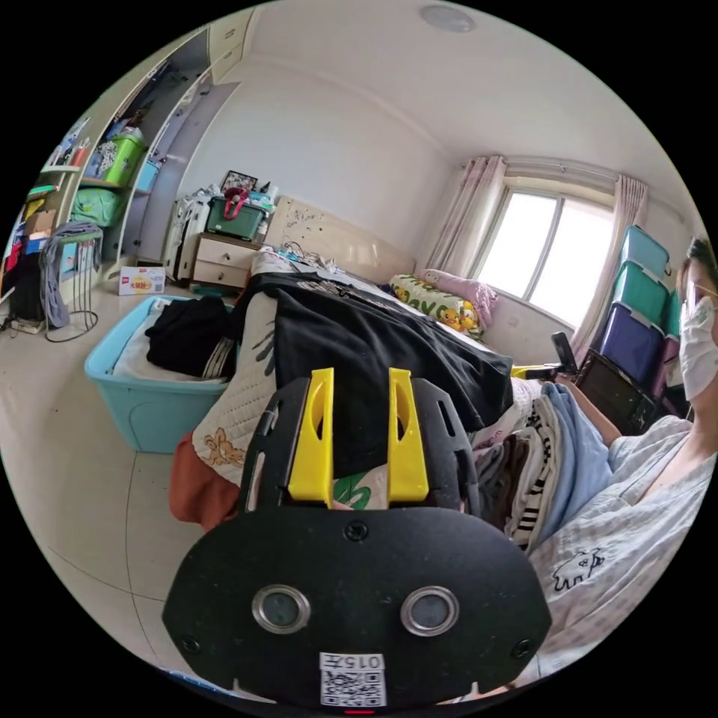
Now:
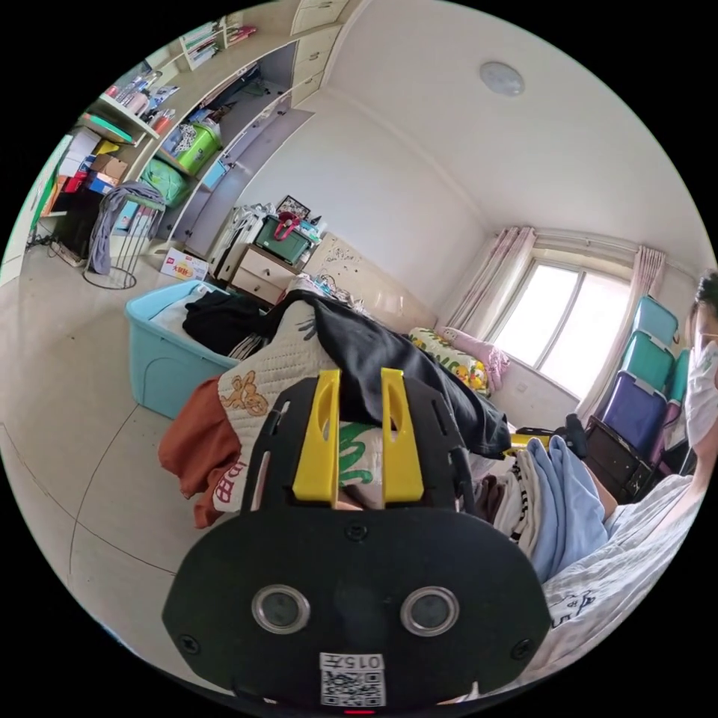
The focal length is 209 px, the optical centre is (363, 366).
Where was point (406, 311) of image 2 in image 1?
[382, 260]
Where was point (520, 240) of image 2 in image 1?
[489, 170]
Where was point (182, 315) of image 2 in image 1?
[145, 344]
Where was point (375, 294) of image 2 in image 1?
[346, 248]
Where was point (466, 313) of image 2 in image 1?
[445, 251]
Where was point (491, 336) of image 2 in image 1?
[474, 270]
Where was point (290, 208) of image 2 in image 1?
[235, 182]
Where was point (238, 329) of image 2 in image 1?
[205, 340]
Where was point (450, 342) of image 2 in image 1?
[434, 284]
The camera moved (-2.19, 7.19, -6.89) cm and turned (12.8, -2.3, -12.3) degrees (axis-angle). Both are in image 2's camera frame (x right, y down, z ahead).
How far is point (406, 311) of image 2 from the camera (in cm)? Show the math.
Match in image 1: (382, 260)
Lens distortion: too large to triangulate
Estimated depth ≈ 347.2 cm
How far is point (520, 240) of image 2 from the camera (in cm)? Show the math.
Match in image 1: (489, 170)
Lens distortion: too large to triangulate
Estimated depth ≈ 256.7 cm
